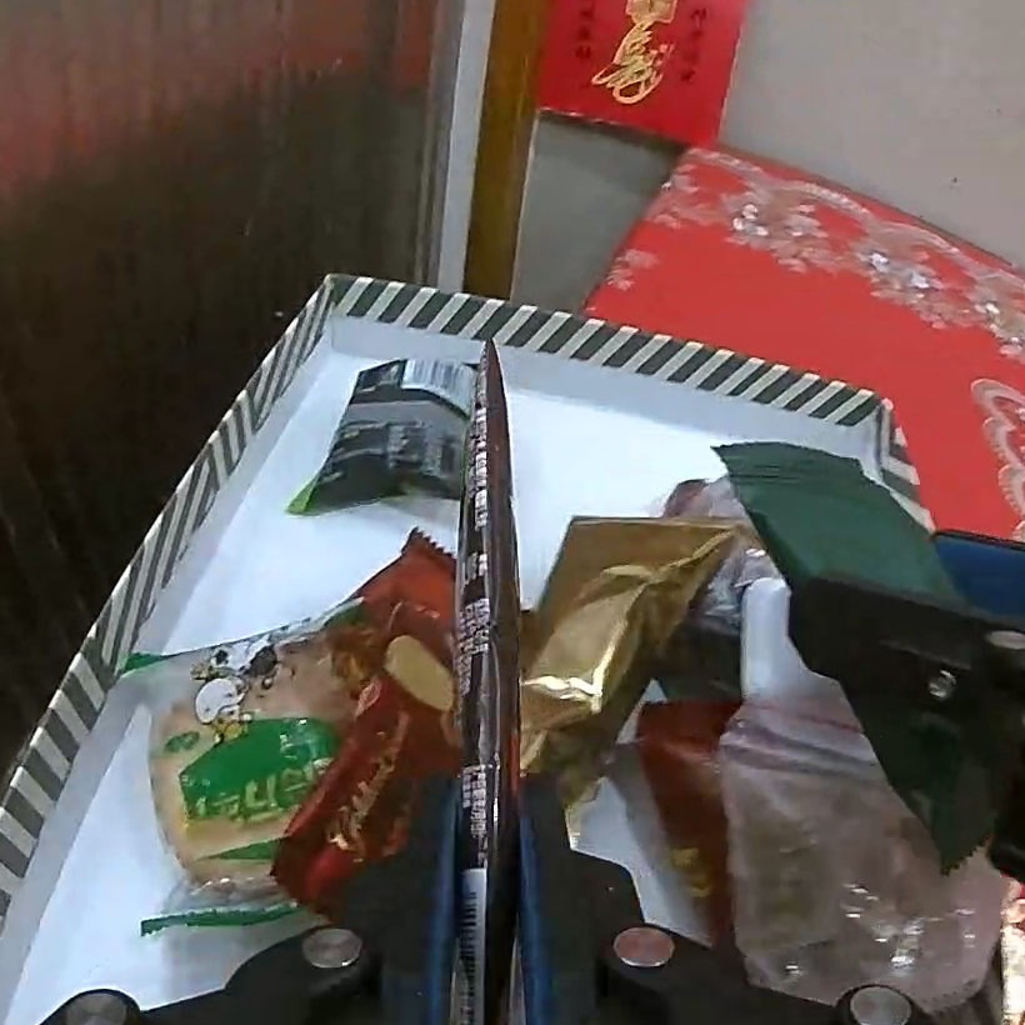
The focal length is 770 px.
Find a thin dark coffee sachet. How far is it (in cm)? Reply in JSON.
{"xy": [486, 579], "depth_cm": 13.0}
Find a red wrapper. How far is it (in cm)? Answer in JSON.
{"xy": [384, 766], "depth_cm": 13.8}
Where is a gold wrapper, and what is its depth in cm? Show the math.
Pixel: (609, 629)
Edge pixels: (542, 593), (656, 665)
Apparent size = √((656 − 542)² + (665 − 593)²) = 135 px
Physical size ≈ 3.2 cm
Depth = focal length × physical size ÷ apparent size = 770 × 3.2 ÷ 135 = 18.3 cm
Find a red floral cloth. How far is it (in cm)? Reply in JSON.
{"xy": [1021, 379], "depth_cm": 40.4}
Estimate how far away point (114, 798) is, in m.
0.17
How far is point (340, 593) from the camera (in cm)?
22.4
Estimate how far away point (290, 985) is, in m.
0.07
